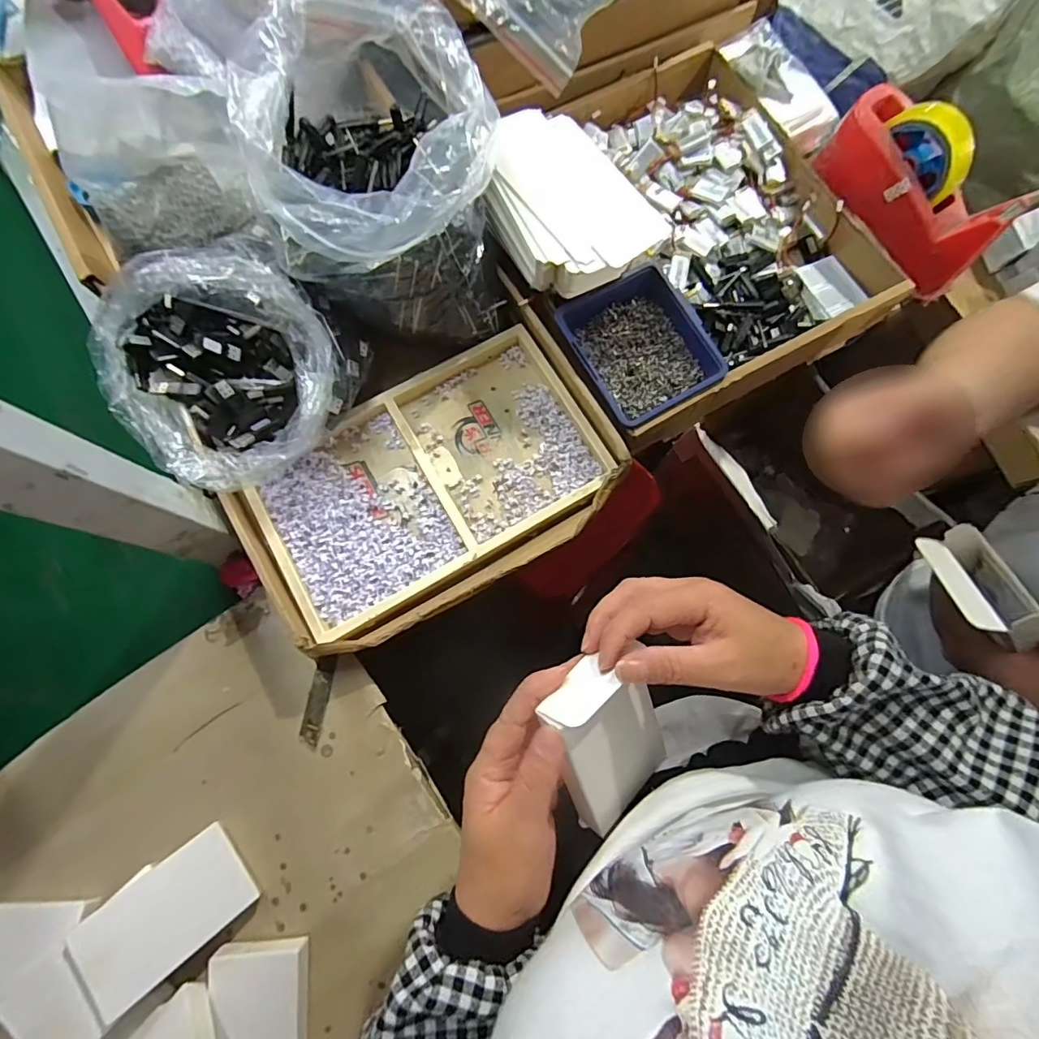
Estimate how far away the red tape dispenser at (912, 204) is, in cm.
52.0
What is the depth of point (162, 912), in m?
0.399
